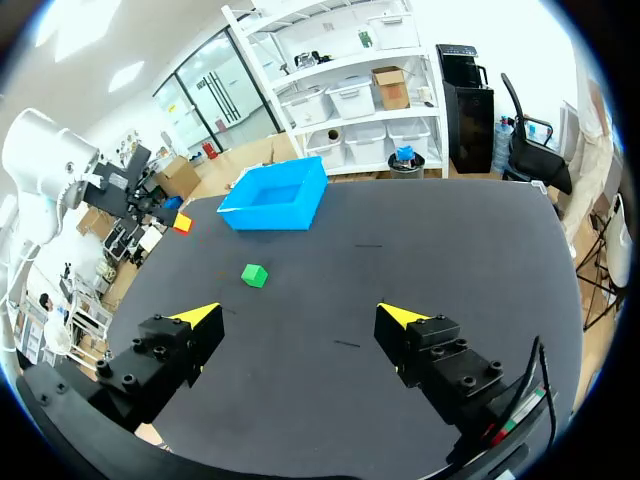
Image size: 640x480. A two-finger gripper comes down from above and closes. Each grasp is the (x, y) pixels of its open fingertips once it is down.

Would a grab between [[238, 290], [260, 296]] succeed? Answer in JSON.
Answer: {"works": false, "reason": "misses"}

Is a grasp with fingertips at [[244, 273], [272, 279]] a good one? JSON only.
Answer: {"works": true}

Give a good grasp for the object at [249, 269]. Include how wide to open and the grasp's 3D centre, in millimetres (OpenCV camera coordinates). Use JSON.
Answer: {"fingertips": [[247, 297], [271, 261]], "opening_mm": 81, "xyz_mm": [-87, 82, 365]}

